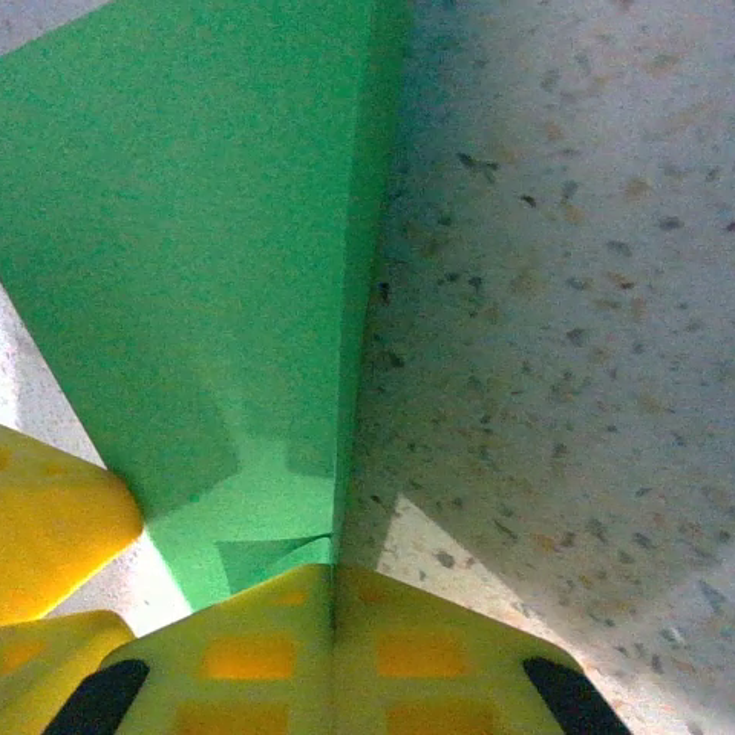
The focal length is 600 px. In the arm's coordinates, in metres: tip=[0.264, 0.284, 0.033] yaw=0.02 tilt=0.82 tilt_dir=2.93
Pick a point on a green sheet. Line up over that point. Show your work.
Green sheet: pixel (163, 172)
Spot straight below the gripper: (427, 537)
Gap right in the picture ≈ -0.025 m
Gap up in the picture ≈ 0.063 m
Picture right, in the arm's axes = (cos(yaw), sin(yaw)) = (cos(0.02), sin(0.02)) = (1.000, 0.020)
Picture up, in the arm's axes = (-sin(yaw), cos(yaw)) = (-0.020, 1.000)
Move = gap right * picture right + gap up * picture up = -0.025 * (1.000, 0.020) + 0.063 * (-0.020, 1.000) = (-0.026, 0.062) m
Goal = tip + move = (0.264, 0.284) + (-0.026, 0.062) = (0.238, 0.346) m
Length of the move = sqrt((-0.026)^2 + 0.062^2) = 0.067 m
Lined up before moving (within 0.02 m)? 0.067 >= 0.02, so no
